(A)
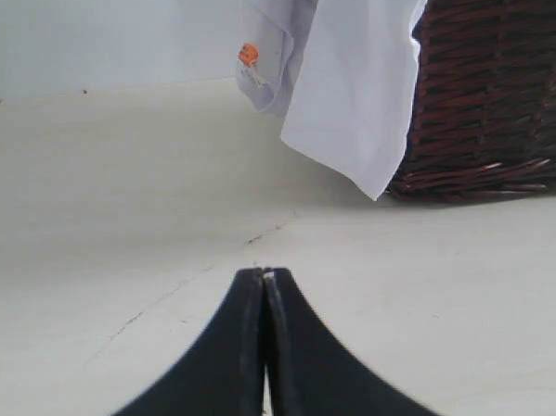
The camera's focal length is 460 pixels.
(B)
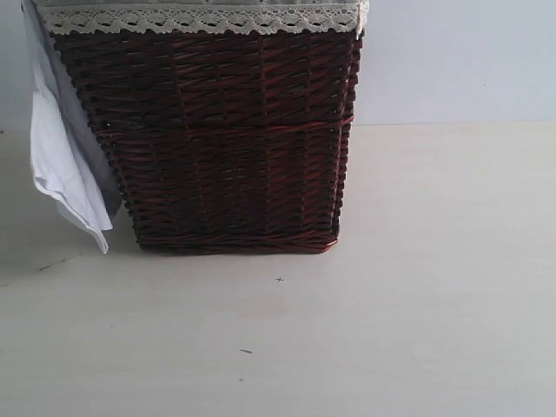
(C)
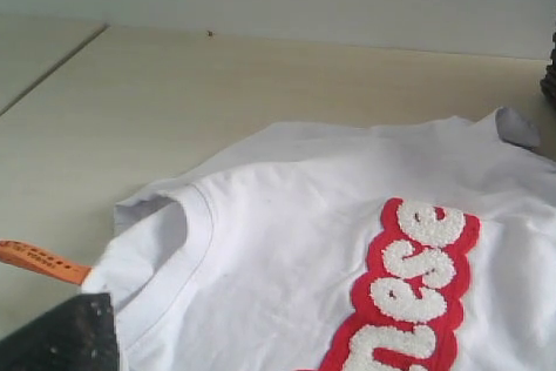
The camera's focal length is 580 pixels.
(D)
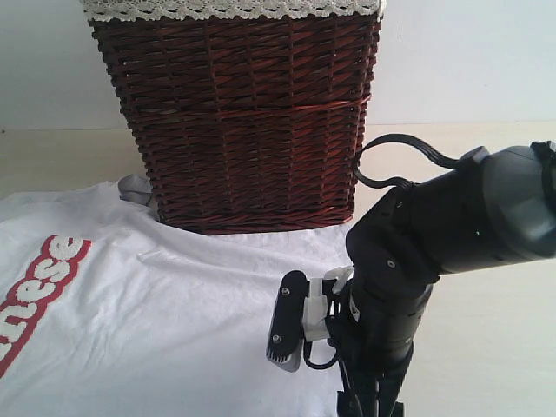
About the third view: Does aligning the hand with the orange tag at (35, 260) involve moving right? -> no
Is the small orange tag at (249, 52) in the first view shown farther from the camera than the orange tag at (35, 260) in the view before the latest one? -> yes
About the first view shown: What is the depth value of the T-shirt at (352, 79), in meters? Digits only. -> 0.311
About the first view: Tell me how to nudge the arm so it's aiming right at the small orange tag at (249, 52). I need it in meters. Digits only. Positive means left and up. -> [0.009, 0.037]
